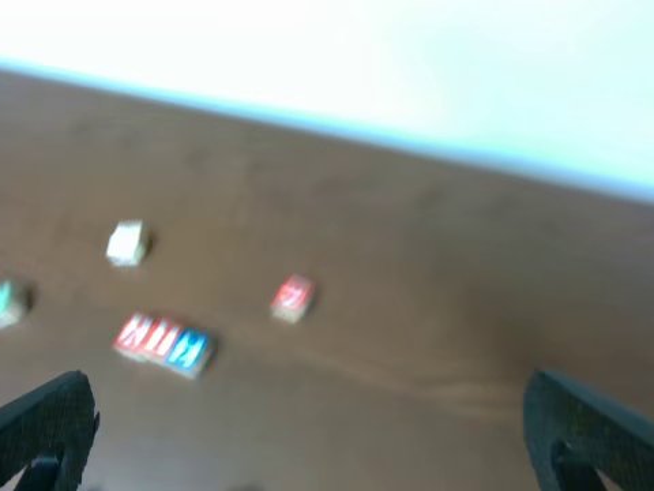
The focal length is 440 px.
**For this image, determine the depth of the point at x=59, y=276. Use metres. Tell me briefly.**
The point at x=59, y=276 is at a depth of 0.524 metres.

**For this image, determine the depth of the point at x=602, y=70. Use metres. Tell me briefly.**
The point at x=602, y=70 is at a depth of 0.529 metres.

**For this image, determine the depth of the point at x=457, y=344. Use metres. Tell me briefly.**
The point at x=457, y=344 is at a depth of 0.497 metres.

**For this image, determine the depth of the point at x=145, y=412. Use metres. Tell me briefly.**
The point at x=145, y=412 is at a depth of 0.444 metres.

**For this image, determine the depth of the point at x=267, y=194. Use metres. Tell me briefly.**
The point at x=267, y=194 is at a depth of 0.603 metres.

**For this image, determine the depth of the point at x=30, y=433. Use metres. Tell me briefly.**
The point at x=30, y=433 is at a depth of 0.075 metres.

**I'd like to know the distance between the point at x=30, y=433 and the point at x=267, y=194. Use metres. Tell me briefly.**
The point at x=30, y=433 and the point at x=267, y=194 sit about 0.539 metres from each other.

